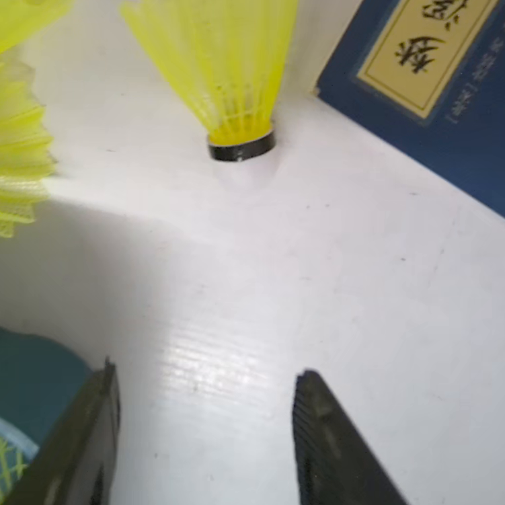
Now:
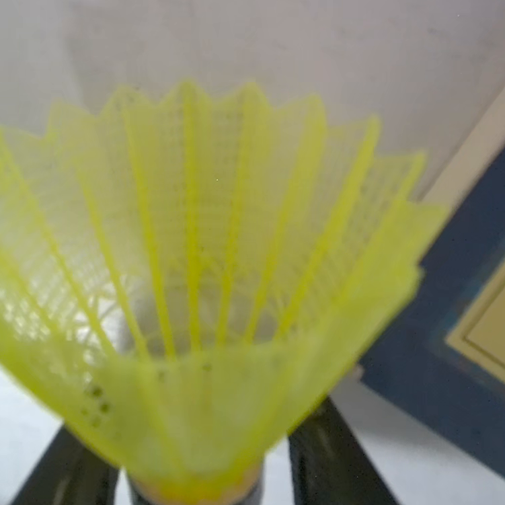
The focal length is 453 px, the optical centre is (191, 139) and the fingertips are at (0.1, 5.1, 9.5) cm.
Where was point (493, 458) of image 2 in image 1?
[385, 135]
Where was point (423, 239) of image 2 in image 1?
[343, 28]
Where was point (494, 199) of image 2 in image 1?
[373, 5]
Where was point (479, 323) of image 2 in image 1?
[372, 65]
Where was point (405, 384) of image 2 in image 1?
[341, 99]
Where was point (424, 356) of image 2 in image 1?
[348, 84]
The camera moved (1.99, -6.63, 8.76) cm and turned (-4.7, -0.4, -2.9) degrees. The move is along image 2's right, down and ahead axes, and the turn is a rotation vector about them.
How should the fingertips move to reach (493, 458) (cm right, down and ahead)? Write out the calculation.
Same point in image 1: (385, 135)
Lens distortion: small
Without the rotation = (385, 135) rotated by (4.7, 0.4, 2.9) degrees = (390, 108)
Disparity in y = 108 − 458 = -350 px
Pixels from centre = 108 − 139 = -31 px
Depth = (focal length × move down − pixels from centre × move ahead) ÷ disparity = (453 × (-6.63) − (-31) × 8.76) ÷ (-350) = (-3003.39 − (-271.56)) ÷ (-350) = -2731.83 ÷ (-350) = 7.8 cm
Right of the camera ≈ 5.2 cm
Down from the camera ≈ 5.2 cm
From the fingertips = (right, down, depth) − fingertips = (5.2, 5.2, 7.8) − (0.1, 5.1, 9.5) = (5.1, 0.1, -1.7) cm
Between the fingers? no
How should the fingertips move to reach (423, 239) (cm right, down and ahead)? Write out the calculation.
Same point in image 1: (343, 28)
Lens distortion: small, but non-square pixels can throw off triangulation
Depth ≈ 8.1 cm
Right of the camera = (x − centre x) × depth ÷ focal length = (423 − 191) × 8.1 ÷ 453 = 4.1 cm
Down from the camera = (y − centre y) × depth ÷ focal length = (239 − 139) × 8.1 ÷ 453 = 1.8 cm
From the fingertips = (right, down, depth) − fingertips = (4.1, 1.8, 8.1) − (0.1, 5.1, 9.5) = (4.0, -3.3, -1.4) cm
Between the fingers? no
